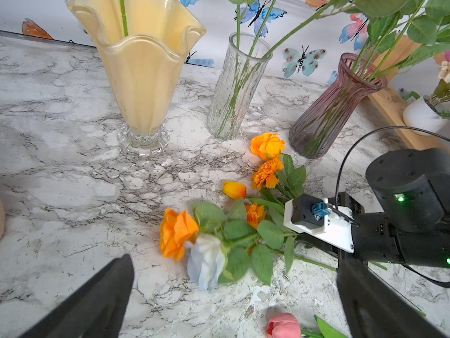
Let me know the depth of the orange tulip. (Unit: millimetres) Format: JSON
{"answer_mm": 382}
